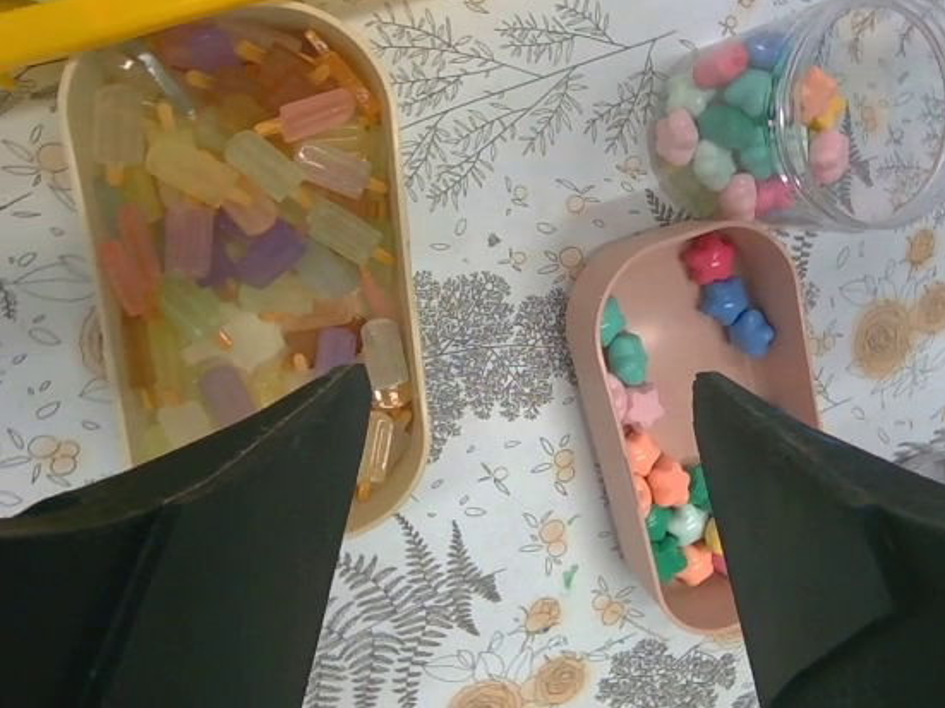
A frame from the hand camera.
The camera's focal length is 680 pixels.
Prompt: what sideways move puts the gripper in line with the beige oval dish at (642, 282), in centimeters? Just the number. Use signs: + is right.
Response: +5.0

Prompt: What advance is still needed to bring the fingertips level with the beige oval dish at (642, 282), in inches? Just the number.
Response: 5.0

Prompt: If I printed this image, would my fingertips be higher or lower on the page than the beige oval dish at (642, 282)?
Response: lower

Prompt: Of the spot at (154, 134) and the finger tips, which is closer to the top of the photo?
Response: the spot at (154, 134)

